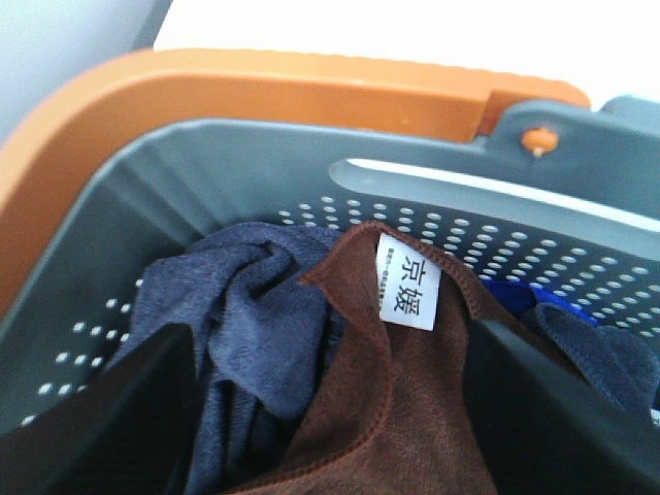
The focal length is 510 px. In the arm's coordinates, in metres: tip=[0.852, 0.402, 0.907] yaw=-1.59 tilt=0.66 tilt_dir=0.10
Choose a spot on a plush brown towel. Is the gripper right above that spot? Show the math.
Plush brown towel: at (413, 397)
Where the gripper would land: (341, 366)
Error right in the image ~ 0.027 m
Error up in the image ~ -0.010 m
Image right, in the arm's axes = (cos(yaw), sin(yaw)) = (cos(-1.59), sin(-1.59)) = (-0.019, -1.000)
Image up, in the arm's axes = (-sin(yaw), cos(yaw)) = (1.000, -0.019)
Move = error right * image right + error up * image up = 0.027 * (-0.019, -1.000) + (-0.010) * (1.000, -0.019) = (-0.011, -0.027) m
Goal = tip + move = (0.852, 0.402) + (-0.011, -0.027) = (0.841, 0.375) m
Length of the move = sqrt((-0.011)**2 + (-0.027)**2) = 0.029 m
Lined up (within 0.02 m)? 0.029 >= 0.02, so no
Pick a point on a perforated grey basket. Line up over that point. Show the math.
Perforated grey basket: at (237, 175)
Where the gripper would land: (341, 366)
Error right in the image ~ -0.037 m
Error up in the image ~ 0.066 m
Image right, in the arm's axes = (cos(yaw), sin(yaw)) = (cos(-1.59), sin(-1.59)) = (-0.019, -1.000)
Image up, in the arm's axes = (-sin(yaw), cos(yaw)) = (1.000, -0.019)
Move = error right * image right + error up * image up = -0.037 * (-0.019, -1.000) + 0.066 * (1.000, -0.019) = (0.067, 0.036) m
Goal = tip + move = (0.852, 0.402) + (0.067, 0.036) = (0.919, 0.438) m
Length of the move = sqrt(0.067**2 + 0.036**2) = 0.076 m
Lined up before the move (within 0.02 m)? 0.076 >= 0.02, so no
